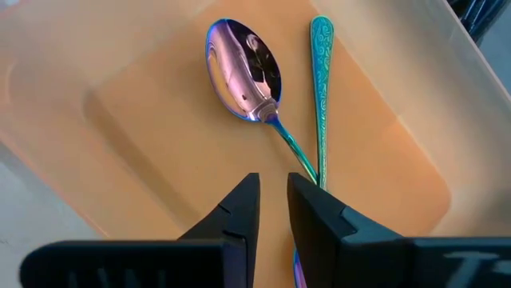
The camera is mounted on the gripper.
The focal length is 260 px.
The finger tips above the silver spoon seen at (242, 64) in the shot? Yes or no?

no

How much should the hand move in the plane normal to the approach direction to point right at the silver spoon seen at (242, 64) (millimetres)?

17mm to the left; 46mm up

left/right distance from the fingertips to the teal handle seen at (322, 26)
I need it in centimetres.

3.7cm to the right

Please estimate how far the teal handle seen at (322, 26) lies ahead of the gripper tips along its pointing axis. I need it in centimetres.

about 10.3cm

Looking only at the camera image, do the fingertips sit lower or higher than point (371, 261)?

higher

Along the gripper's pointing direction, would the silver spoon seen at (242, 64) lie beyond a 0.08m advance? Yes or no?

no

